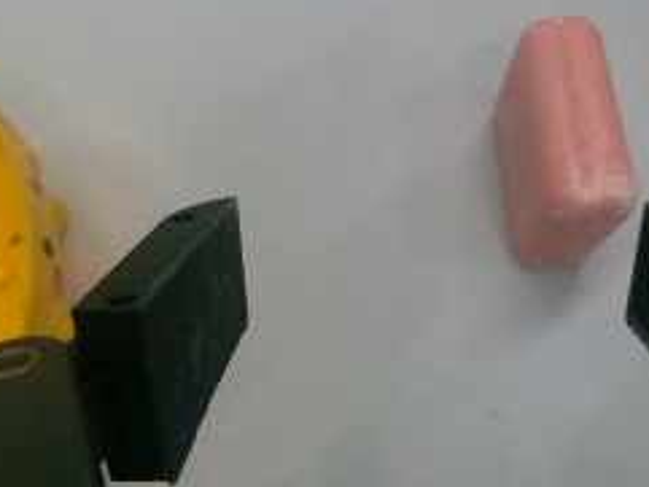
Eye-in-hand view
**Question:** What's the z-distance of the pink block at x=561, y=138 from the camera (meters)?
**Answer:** Its depth is about 0.183m.

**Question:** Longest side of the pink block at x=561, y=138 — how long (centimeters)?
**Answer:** 8.6cm.

